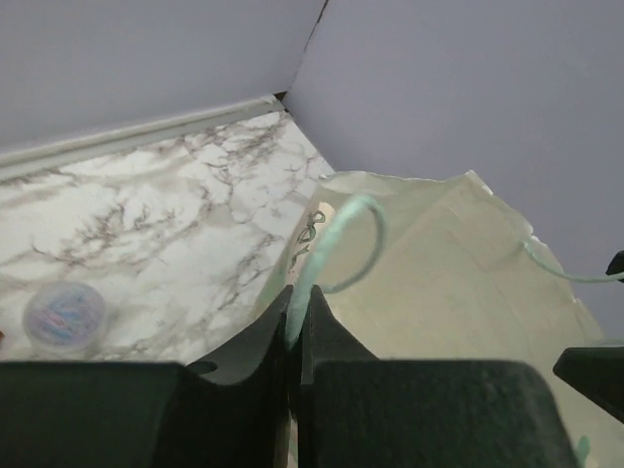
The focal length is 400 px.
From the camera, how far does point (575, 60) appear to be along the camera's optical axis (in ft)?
1.334

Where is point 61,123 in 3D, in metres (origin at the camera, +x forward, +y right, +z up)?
(0.456, -0.286, 0.126)

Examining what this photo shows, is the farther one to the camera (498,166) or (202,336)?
(498,166)

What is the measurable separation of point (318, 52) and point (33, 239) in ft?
1.546

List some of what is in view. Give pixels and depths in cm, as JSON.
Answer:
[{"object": "small round cup", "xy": [64, 314], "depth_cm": 32.6}]

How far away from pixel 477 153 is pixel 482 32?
0.141 m

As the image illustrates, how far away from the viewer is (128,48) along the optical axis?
0.435 meters

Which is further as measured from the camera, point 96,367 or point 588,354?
point 588,354

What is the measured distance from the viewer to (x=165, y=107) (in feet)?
1.777

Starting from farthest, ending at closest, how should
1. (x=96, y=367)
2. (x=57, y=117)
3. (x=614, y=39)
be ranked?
(x=57, y=117), (x=614, y=39), (x=96, y=367)

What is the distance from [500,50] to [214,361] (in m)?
0.500

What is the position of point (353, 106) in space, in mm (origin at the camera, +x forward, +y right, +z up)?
(623, 64, 198)

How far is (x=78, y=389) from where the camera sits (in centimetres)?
3.2

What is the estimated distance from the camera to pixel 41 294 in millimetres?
324

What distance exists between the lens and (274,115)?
0.644 metres

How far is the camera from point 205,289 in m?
0.442

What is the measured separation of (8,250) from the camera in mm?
380

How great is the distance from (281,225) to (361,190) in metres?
0.295
